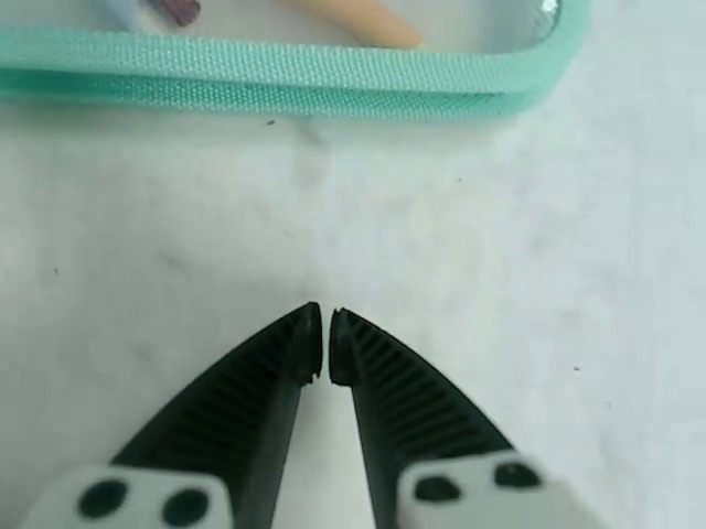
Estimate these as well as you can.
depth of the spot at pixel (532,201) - 7in
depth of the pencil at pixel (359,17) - 7in
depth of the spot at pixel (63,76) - 6in
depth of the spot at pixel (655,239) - 7in
